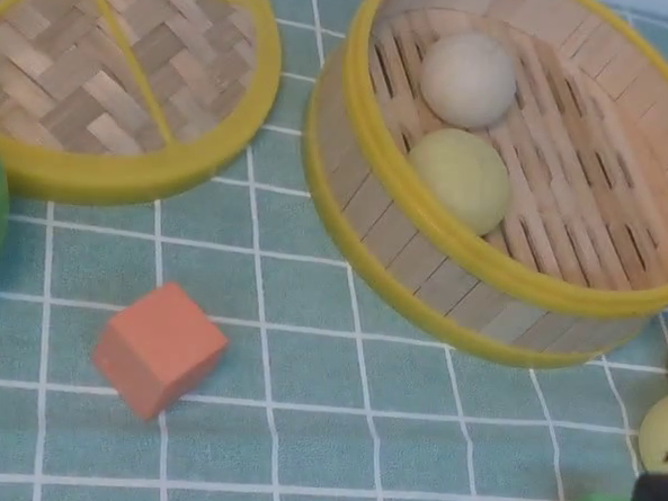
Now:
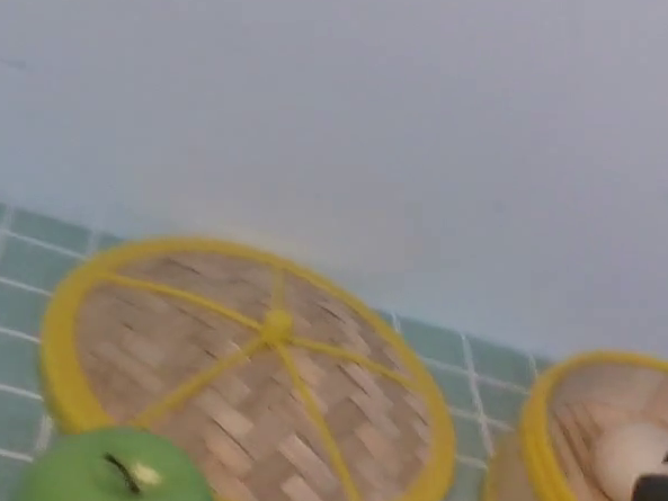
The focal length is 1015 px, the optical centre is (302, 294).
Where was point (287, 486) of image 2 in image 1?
[93, 126]
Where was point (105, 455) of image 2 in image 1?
out of view
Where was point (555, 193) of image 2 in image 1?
out of view
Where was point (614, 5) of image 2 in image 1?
out of view
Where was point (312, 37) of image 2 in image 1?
out of view
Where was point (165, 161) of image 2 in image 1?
out of view
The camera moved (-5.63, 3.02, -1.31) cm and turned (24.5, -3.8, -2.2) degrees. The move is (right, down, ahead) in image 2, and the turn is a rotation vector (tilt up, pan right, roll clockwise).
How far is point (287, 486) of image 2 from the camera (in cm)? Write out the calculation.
Same point in image 1: (93, 126)
Lens distortion: small
Corrected for the turn = (93, 126) rotated by (-24.5, 3.8, 2.2) degrees = (158, 561)
Parallax in x = 158 − 287 = -129 px
Pixels from centre = 158 − 302 = -144 px
Depth = (focal length × move right − pixels from centre × move ahead) / parallax = (1015 × (-5.63) − (-144) × (-1.31)) / (-129) = (-5714.45 − 188.64) / (-129) = -5903.09 / (-129) = 45.8 cm
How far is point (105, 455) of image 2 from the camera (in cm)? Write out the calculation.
Same point in image 1: out of view, so can't triangulate
Estimated depth ≈ 36.6 cm
